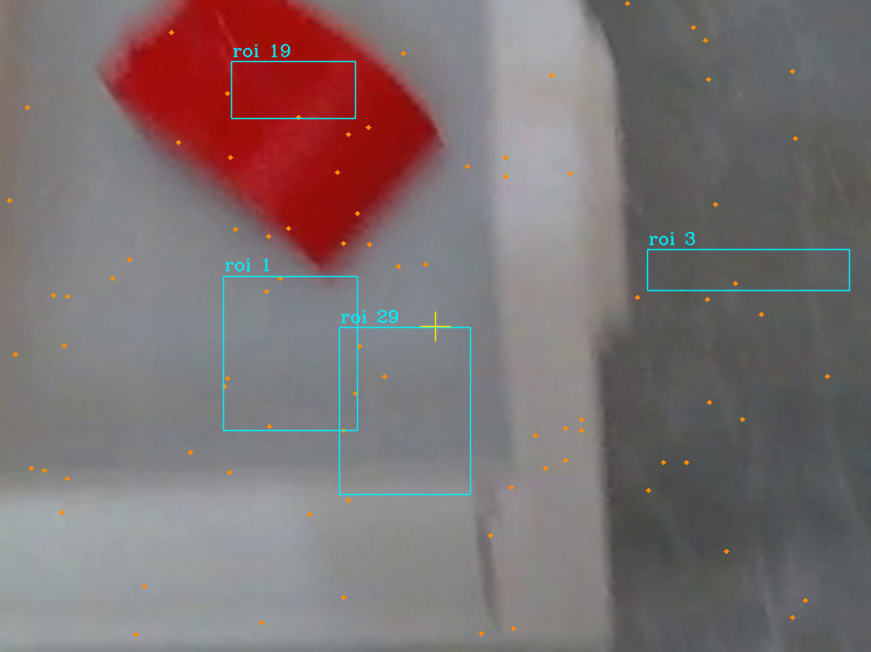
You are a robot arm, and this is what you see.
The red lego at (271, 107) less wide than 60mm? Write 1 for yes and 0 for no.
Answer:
1
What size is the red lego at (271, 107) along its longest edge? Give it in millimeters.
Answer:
49mm.
